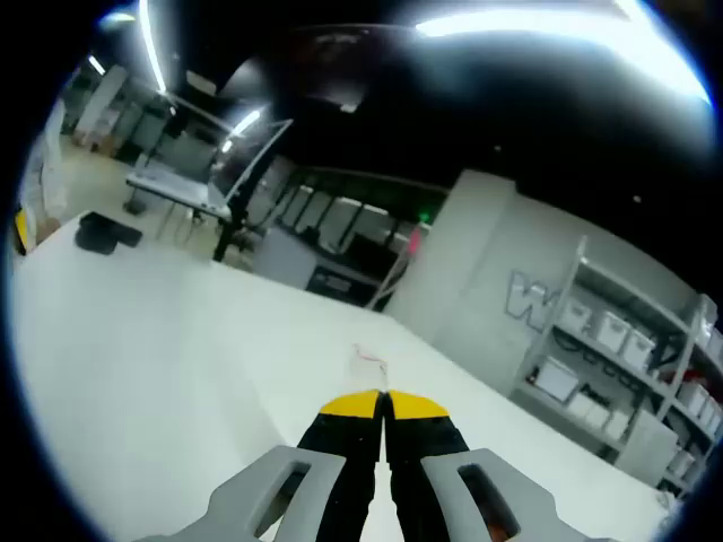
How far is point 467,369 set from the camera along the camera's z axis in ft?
7.760

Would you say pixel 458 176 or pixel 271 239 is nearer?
pixel 271 239

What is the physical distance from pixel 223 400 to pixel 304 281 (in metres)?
2.000

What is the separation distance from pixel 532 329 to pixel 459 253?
1.181 metres

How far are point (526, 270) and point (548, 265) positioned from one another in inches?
10.71

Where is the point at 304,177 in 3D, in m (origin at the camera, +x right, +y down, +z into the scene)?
(-1.686, -2.383, 5.031)

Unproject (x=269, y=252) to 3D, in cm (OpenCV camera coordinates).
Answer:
(-121.3, -31.5, 250.0)

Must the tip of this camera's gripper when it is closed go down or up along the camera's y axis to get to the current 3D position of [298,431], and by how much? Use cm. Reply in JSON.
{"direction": "down", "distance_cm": 10.7}

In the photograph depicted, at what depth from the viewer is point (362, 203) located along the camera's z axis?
422.8 cm

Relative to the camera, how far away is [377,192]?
4.126 m

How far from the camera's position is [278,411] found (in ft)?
0.722

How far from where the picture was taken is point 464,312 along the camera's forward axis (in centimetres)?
256.4

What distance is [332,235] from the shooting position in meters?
4.398

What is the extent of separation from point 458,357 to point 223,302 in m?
2.541

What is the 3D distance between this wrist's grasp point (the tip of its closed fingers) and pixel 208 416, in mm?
182

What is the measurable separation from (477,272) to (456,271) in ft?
0.917

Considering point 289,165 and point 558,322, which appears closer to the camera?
point 558,322

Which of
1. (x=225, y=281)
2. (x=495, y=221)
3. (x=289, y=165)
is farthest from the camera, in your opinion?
(x=289, y=165)

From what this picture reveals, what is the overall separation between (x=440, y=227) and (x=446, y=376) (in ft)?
7.633

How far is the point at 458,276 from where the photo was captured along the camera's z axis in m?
2.506

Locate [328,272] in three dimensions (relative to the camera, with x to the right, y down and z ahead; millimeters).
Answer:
(-462, -71, 2238)

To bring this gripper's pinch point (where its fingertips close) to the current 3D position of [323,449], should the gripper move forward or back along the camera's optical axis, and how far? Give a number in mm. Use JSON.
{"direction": "back", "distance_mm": 68}

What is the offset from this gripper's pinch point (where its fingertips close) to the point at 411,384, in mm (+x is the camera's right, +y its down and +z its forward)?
(65, 174, 361)

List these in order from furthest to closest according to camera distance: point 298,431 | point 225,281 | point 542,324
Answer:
1. point 542,324
2. point 225,281
3. point 298,431

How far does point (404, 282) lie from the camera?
280.0 cm

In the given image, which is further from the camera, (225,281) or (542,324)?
(542,324)

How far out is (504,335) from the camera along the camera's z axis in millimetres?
2267
